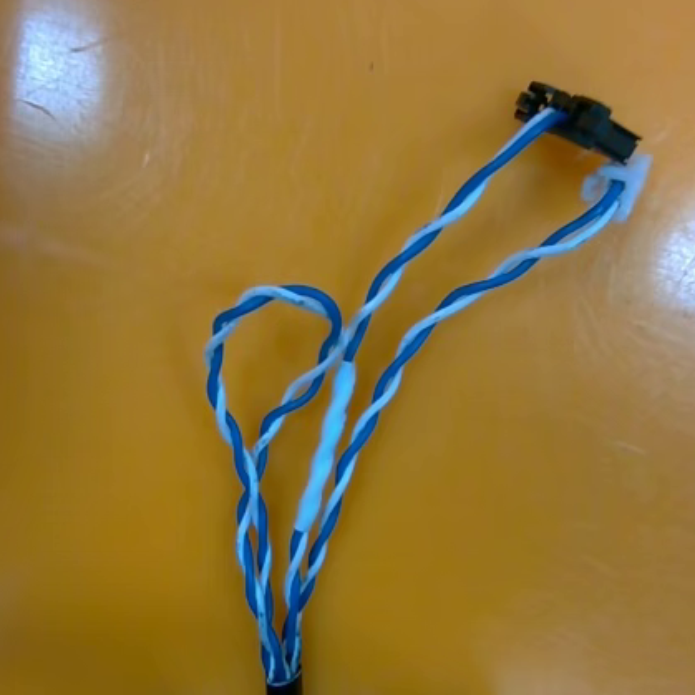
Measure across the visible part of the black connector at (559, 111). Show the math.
True span ≈ 1.4 cm
Edges: (519, 94), (635, 144)
Span in pixels = √((635 - 519)² + (144 - 94)²) = 126 px
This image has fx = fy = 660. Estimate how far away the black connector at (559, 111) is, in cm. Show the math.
Depth = focal length · true span / span in pixels = 660 · 1.4 / 126 = 7.3 cm
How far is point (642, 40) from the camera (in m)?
0.078
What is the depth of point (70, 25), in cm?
7.8
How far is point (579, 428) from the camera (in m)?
0.089
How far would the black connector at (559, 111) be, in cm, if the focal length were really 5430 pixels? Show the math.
Depth = focal length · true span / span in pixels = 5430 · 1.4 / 126 = 60.3 cm
